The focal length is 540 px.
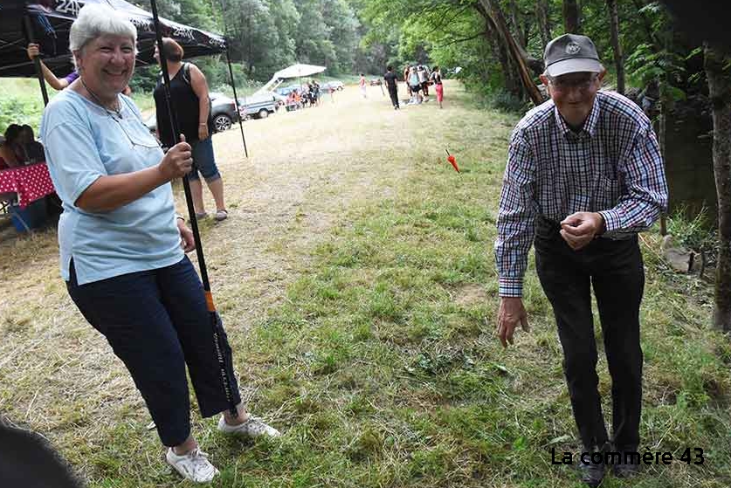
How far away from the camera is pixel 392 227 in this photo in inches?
239

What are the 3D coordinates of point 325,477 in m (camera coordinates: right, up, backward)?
(-0.19, -1.12, -2.61)

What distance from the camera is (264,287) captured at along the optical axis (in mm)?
4727

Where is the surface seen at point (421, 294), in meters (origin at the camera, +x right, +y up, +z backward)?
(0.47, -0.42, -4.51)

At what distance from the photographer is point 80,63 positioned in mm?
2094

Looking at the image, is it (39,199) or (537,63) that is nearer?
(537,63)

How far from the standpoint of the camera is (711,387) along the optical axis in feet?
10.8

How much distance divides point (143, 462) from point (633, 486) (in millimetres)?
2401

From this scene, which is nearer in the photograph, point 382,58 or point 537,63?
point 537,63

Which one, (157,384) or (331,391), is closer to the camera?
(157,384)

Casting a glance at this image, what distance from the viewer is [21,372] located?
3702mm

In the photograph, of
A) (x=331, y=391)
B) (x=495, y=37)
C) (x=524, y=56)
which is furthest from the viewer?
(x=495, y=37)

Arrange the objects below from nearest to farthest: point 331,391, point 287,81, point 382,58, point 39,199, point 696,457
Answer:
point 696,457, point 331,391, point 39,199, point 287,81, point 382,58

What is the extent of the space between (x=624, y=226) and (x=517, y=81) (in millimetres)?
18692

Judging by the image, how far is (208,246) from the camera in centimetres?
585

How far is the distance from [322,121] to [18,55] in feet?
31.4

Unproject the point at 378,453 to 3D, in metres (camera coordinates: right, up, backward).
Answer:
(0.07, -1.08, -2.80)

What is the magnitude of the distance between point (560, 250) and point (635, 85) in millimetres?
5295

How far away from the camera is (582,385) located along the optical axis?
253 centimetres

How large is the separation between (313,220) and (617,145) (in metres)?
4.58

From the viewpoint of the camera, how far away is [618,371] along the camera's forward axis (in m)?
2.52

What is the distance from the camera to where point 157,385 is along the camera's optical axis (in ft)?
7.61

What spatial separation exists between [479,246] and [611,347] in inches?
120
